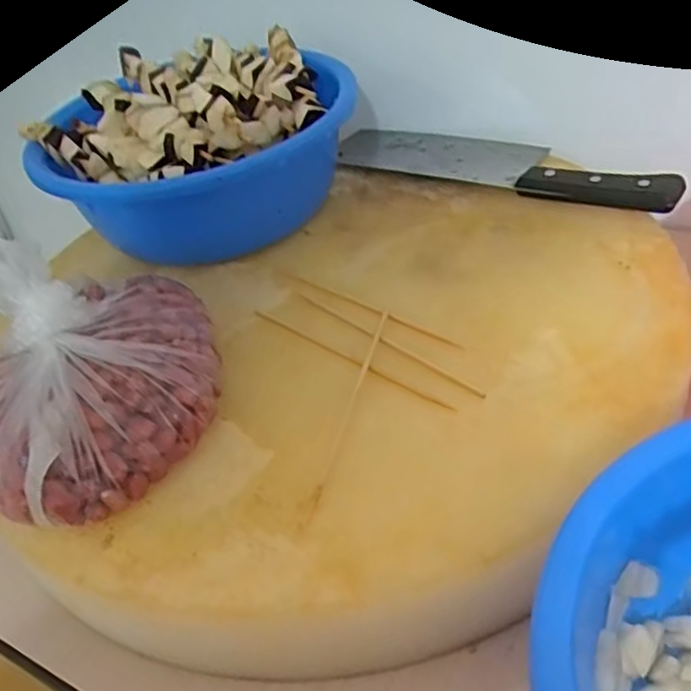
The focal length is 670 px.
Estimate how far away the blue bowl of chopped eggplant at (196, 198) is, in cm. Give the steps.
Endpoints: (23, 150), (355, 107)
Physical size: about 23.4 cm
Size in pixels = sqrt((355 - 23)^2 + (150 - 107)^2) = 335 px
Distance = focal length * physical size / size in pixels = 670 * 23.4 / 335 = 46.8 cm
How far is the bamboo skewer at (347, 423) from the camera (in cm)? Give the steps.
Endpoints: (386, 312), (309, 517)
Physical size: about 10.6 cm
Size in pixels = sqrt((386 - 309)^2 + (517 - 312)^2) = 219 px
Distance = focal length * physical size / size in pixels = 670 * 10.6 / 219 = 32.4 cm
